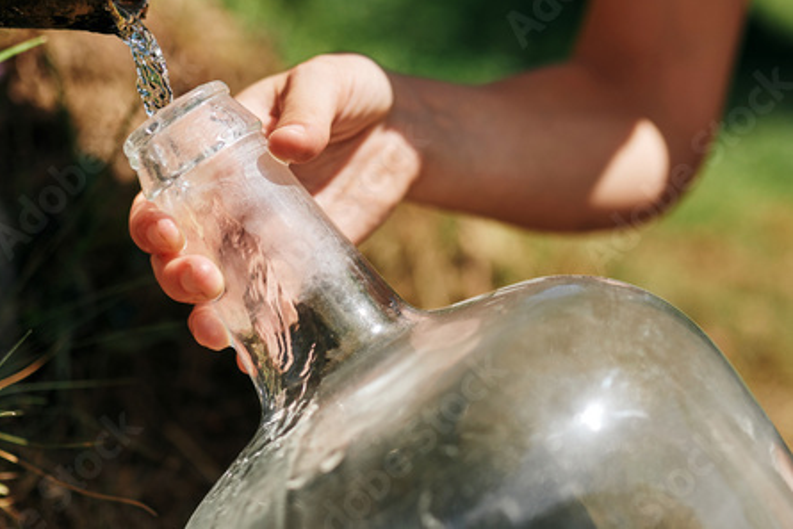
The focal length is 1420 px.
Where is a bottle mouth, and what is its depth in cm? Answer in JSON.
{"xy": [186, 134], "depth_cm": 63.2}
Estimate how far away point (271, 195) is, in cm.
64.2
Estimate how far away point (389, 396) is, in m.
0.633
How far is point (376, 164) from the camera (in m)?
0.905
